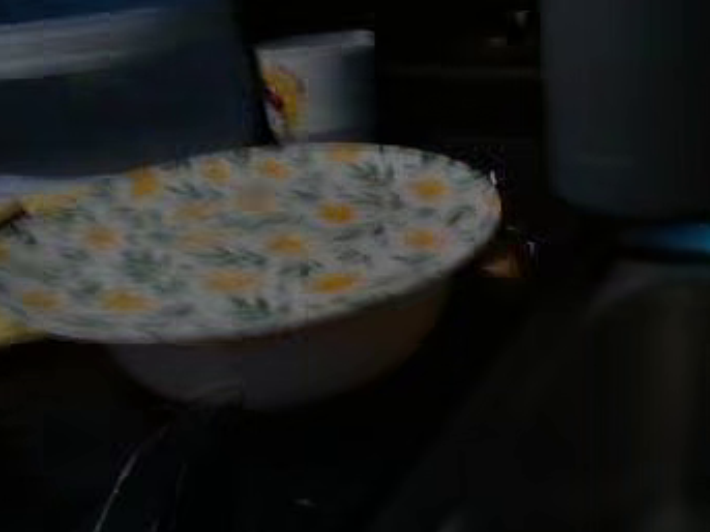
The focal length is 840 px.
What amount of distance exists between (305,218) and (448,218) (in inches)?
2.64

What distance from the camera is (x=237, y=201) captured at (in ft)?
1.284

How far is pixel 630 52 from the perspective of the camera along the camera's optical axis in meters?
0.389

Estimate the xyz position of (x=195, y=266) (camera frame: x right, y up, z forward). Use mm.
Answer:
(-65, 0, 348)

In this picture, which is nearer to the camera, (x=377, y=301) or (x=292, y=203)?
(x=377, y=301)

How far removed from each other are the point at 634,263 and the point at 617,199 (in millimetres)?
48

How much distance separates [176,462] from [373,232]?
280 mm

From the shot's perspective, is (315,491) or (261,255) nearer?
(315,491)

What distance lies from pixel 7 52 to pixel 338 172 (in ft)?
0.823

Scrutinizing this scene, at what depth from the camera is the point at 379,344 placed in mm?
294

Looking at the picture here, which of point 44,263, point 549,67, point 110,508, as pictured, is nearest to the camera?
point 110,508

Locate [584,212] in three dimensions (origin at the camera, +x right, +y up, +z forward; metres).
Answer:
(0.119, 0.028, 0.428)

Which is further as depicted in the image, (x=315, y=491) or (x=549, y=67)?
(x=549, y=67)

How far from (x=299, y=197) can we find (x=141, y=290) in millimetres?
98

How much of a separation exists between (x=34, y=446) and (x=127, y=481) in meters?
0.215

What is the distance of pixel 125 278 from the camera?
330 mm

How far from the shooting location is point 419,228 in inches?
14.09

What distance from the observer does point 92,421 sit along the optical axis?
297 millimetres

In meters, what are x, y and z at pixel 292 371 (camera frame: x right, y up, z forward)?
(-0.021, -0.035, 0.278)

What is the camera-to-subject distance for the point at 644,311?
1.187ft

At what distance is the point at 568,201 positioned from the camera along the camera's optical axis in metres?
0.441

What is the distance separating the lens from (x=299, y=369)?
278mm

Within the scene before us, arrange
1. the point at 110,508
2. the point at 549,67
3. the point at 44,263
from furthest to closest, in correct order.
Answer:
the point at 549,67, the point at 44,263, the point at 110,508
